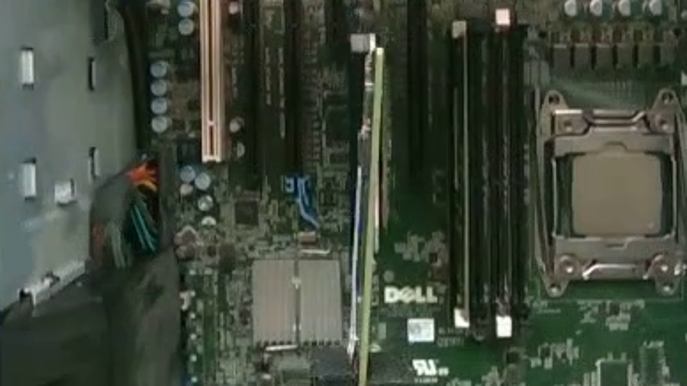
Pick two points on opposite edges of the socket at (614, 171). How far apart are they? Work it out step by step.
Real size ≈ 8.4 cm
Edge pixels: (613, 111), (616, 281)
Size in pixels = sqrt((616 - 613)^2 + (281 - 111)^2) = 170 px
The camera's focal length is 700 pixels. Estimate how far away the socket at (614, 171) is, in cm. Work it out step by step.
Depth = focal length * real size / size in pixels = 700 * 8.4 / 170 = 34.6 cm
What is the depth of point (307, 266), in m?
0.350
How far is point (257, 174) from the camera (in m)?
0.353
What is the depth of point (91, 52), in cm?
30.1
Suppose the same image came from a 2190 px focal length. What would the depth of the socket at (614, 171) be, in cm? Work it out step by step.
Depth = focal length * real size / size in pixels = 2190 * 8.4 / 170 = 108.2 cm
